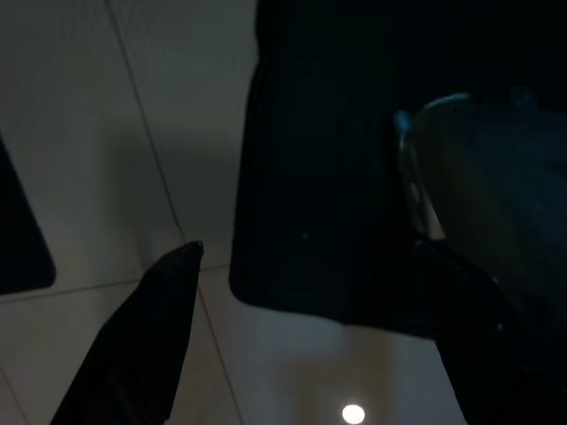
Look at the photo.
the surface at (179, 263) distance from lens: 9.1 cm
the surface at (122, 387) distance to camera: 6.5 cm
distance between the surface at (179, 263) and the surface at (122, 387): 3.2 cm
